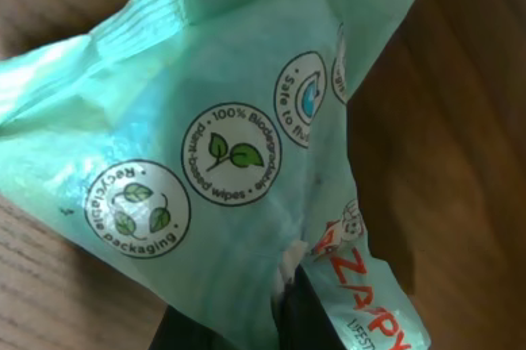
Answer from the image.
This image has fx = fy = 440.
<question>How wide does the round label at pixel x=231, y=147 measure in inches?</question>
<answer>roughly 0.6 inches</answer>
<question>Camera distance of the pale green packet at pixel x=154, y=130 in inches?</question>
<answer>roughly 2.8 inches</answer>
<question>Quick check: how far is the pale green packet at pixel x=154, y=130 from the round label at pixel x=231, y=147 in inches?</question>
<answer>roughly 0.5 inches</answer>
